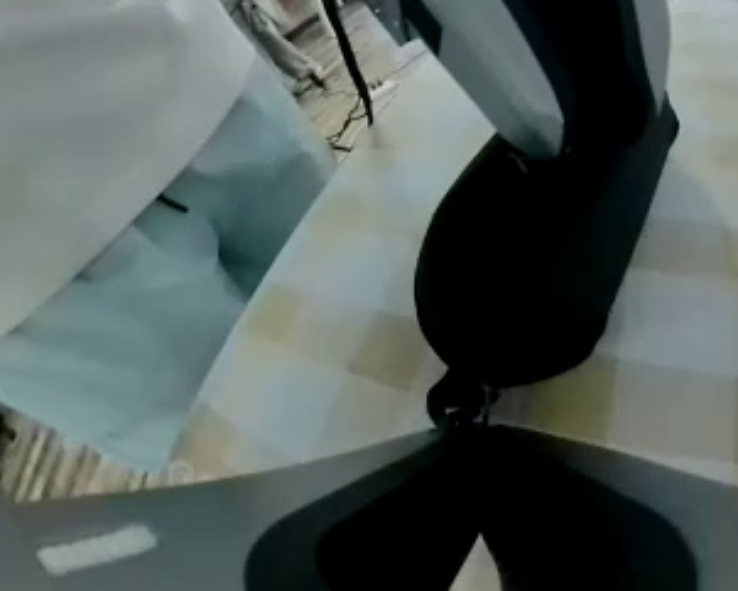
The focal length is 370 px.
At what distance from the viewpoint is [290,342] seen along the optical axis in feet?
0.618

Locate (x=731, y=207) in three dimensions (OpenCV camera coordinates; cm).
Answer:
(15.7, -3.6, 10.8)

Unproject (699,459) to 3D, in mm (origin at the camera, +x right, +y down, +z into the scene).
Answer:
(96, 56, 81)

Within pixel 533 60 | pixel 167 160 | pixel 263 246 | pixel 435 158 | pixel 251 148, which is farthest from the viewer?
pixel 263 246

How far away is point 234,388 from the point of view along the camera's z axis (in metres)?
0.190

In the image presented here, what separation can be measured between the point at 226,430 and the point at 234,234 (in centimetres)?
25.5

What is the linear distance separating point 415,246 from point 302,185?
0.253 meters

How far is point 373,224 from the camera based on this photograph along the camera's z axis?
20.6 centimetres

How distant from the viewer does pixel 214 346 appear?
36.5cm

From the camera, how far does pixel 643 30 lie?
0.249 ft

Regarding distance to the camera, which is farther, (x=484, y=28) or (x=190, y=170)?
(x=190, y=170)

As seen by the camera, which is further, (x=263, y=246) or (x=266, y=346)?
(x=263, y=246)

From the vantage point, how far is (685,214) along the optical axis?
11.9 cm

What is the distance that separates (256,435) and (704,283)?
0.200 metres

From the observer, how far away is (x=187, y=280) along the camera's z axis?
34.5 cm

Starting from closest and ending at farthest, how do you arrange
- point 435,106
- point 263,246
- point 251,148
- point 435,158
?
point 435,158, point 435,106, point 251,148, point 263,246

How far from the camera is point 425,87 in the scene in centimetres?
27.5

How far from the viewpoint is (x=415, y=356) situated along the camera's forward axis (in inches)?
5.97

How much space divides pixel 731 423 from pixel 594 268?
71mm

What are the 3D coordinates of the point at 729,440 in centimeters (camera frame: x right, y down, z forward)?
(10.7, 5.1, 7.7)

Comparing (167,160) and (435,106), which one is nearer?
(435,106)

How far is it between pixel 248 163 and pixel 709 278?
37.9cm
